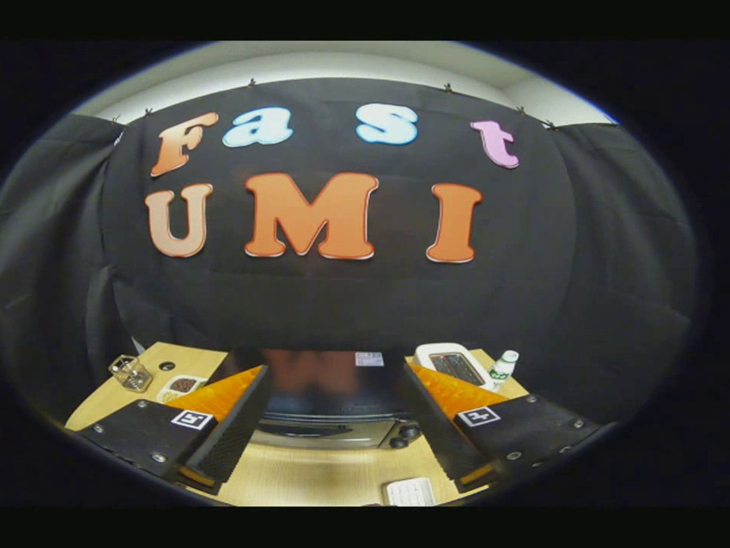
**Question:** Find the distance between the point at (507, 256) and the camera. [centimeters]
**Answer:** About 71.8 centimeters

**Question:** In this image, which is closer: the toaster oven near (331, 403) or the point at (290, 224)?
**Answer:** The toaster oven near (331, 403)

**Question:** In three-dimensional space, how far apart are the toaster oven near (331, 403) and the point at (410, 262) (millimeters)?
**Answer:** About 487 millimeters

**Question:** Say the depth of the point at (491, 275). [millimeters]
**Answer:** About 728 millimeters

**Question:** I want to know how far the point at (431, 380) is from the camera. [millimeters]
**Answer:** About 122 millimeters

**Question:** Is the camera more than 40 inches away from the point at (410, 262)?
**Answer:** Nope

